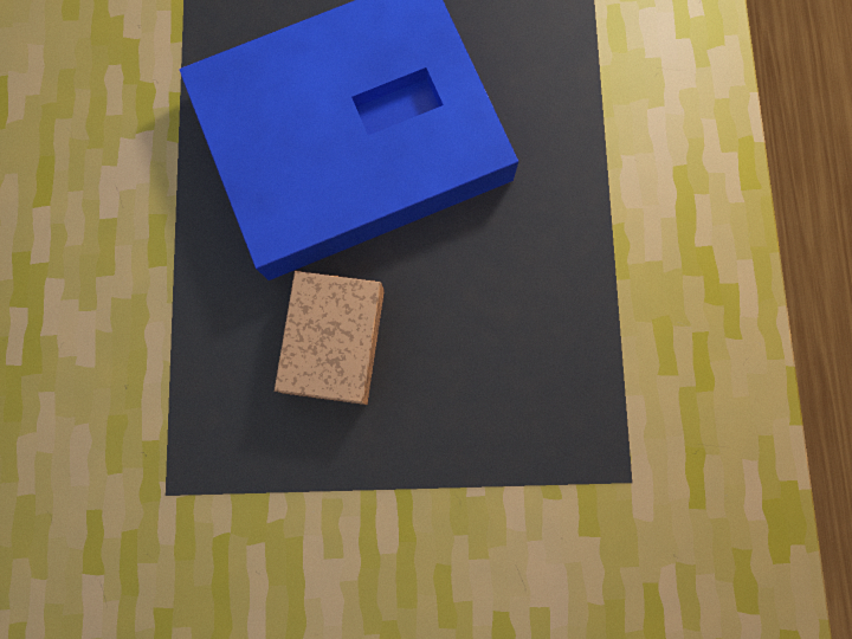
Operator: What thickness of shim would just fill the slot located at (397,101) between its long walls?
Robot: 2.9 centimetres
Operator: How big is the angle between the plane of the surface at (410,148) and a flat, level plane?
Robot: 0°
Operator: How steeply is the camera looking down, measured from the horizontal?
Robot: 80°
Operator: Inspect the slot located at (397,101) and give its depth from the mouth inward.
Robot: 1.5 centimetres
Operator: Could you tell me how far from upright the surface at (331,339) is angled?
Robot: 90°
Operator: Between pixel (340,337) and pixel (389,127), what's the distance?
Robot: 14.0 centimetres
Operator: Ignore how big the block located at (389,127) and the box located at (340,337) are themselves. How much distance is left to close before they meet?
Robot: 0.9 centimetres
